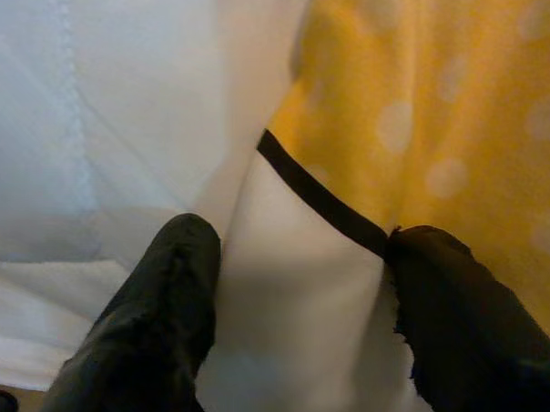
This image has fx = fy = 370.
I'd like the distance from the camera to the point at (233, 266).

Approximately 92 mm

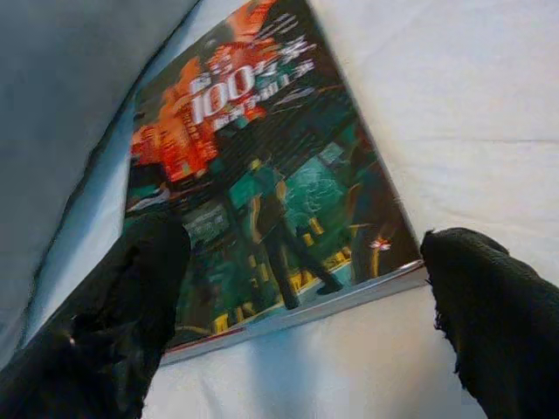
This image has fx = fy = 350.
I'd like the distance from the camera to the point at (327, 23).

Approximately 223 mm

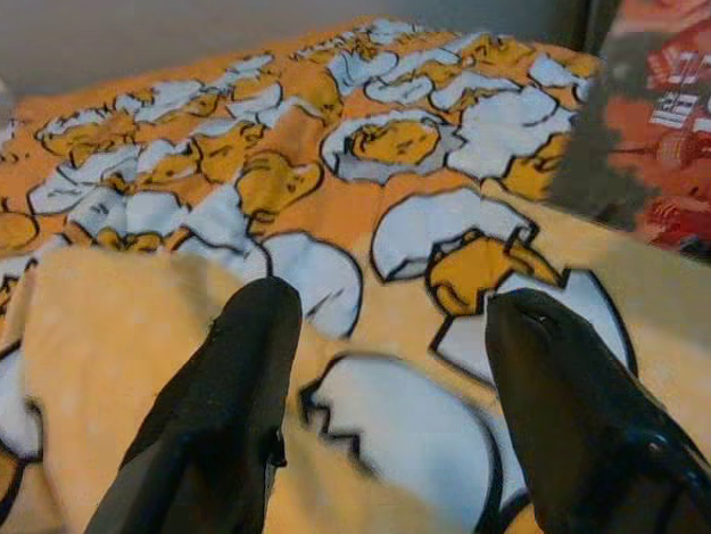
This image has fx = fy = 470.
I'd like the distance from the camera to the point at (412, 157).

Approximately 526 mm

